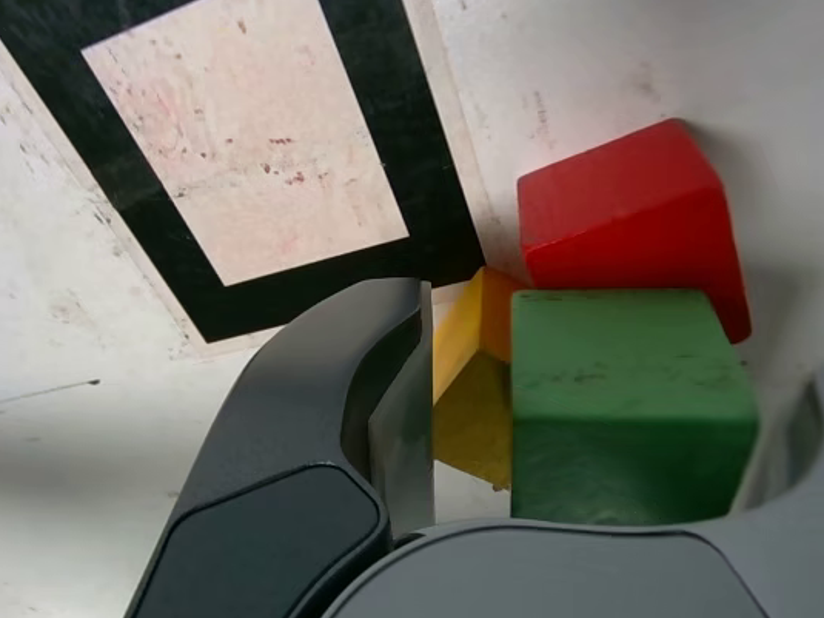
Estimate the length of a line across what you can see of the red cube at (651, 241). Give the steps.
Actual span ≈ 4.2 cm
Opposite edges: (529, 268), (731, 224)
Span in pixels = √((731 − 529)² + (268 − 224)²) = 207 px
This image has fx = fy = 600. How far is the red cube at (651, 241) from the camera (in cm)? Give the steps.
Depth = focal length × actual span ÷ span in pixels = 600 × 4.2 ÷ 207 = 12.2 cm
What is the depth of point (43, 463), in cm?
25.6
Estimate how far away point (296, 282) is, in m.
0.18
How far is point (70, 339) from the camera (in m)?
0.21
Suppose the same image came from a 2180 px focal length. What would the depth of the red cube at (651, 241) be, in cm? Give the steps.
Depth = focal length × actual span ÷ span in pixels = 2180 × 4.2 ÷ 207 = 44.2 cm
